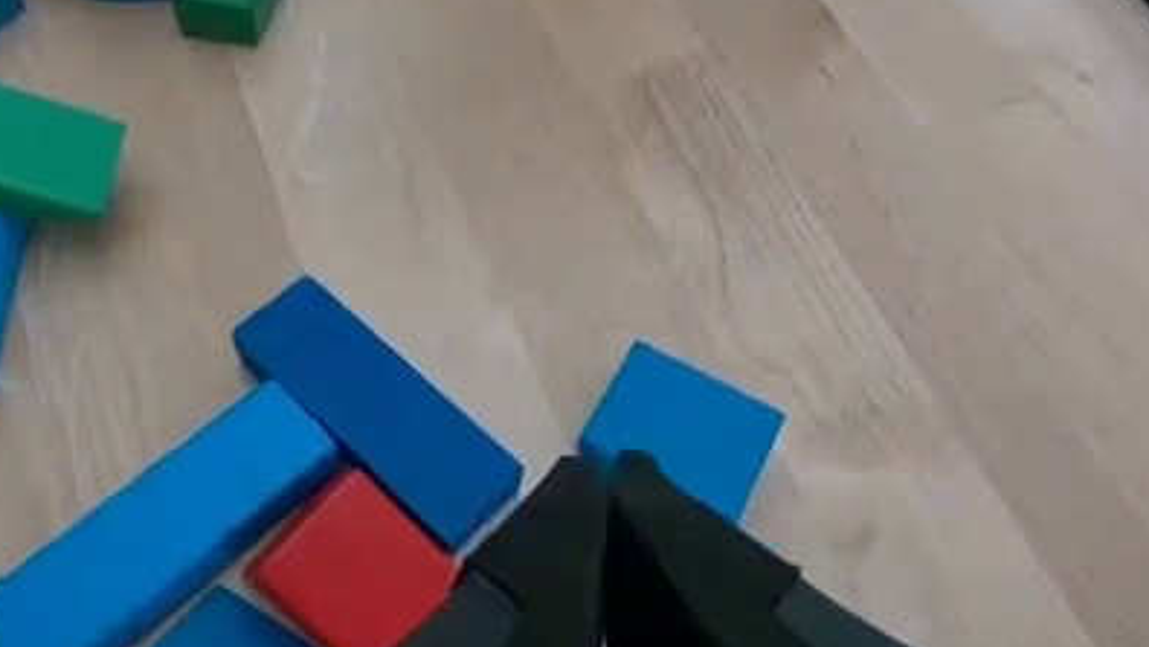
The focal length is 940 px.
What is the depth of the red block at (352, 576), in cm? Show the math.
Actual size ≈ 2.9 cm
Opposite edges: (303, 626), (410, 519)
Apparent size = √((410 − 303)² + (626 − 519)²) = 151 px
Distance from the camera = focal length × actual size ÷ apparent size = 940 × 2.9 ÷ 151 = 18.1 cm
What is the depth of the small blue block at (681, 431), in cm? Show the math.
Actual size ≈ 3.7 cm
Opposite edges: (608, 395), (761, 472)
Apparent size = √((761 − 608)² + (472 − 395)²) = 171 px
Distance from the camera = focal length × actual size ÷ apparent size = 940 × 3.7 ÷ 171 = 20.3 cm
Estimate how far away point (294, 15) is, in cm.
28.7
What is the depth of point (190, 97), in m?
0.27
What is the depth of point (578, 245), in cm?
25.4
